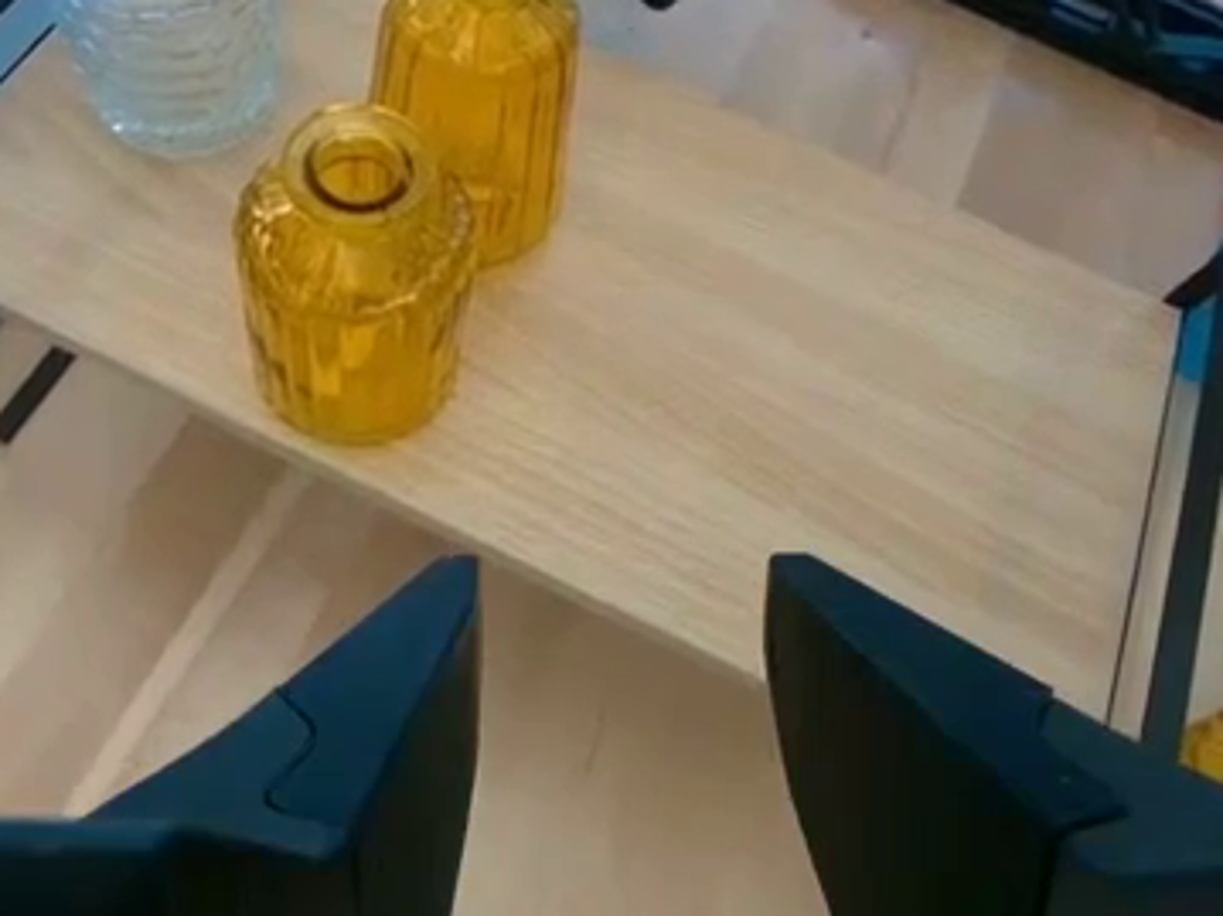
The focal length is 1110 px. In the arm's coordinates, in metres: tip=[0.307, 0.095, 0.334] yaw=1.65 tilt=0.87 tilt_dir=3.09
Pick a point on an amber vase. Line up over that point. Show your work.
Amber vase: at (475, 73)
Going straight down, the gripper lands at: (414, 910)
Error right in the image ≈ -0.005 m (measured parallel to the ground, though from here the point appears right of the landing spot)
Error up in the image ≈ 0.184 m
Image right, in the arm's axes = (cos(yaw), sin(yaw)) = (cos(1.65), sin(1.65)) = (-0.079, 0.997)
Image up, in the arm's axes = (-sin(yaw), cos(yaw)) = (-0.997, -0.079)
Move = error right * image right + error up * image up = -0.005 * (-0.079, 0.997) + 0.184 * (-0.997, -0.079) = (-0.183, -0.020) m
New position = tip + move = (0.307, 0.095) + (-0.183, -0.020) = (0.124, 0.075) m
Distance to move = sqrt((-0.183)^2 + (-0.020)^2) = 0.184 m
Already lined up (within 0.02 m)? 0.184 >= 0.02, so no
